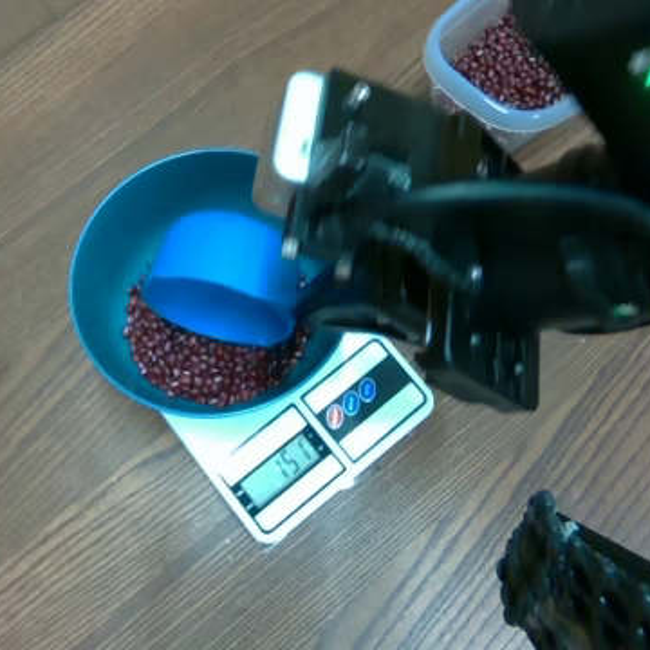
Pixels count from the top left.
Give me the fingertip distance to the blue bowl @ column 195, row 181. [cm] 31.5 cm
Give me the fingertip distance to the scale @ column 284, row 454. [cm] 29.7 cm
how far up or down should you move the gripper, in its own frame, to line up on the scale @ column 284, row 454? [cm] 17.3 cm down
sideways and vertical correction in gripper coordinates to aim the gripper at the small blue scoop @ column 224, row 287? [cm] 0.8 cm to the left / 3.9 cm down
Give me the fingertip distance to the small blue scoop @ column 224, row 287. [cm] 20.2 cm
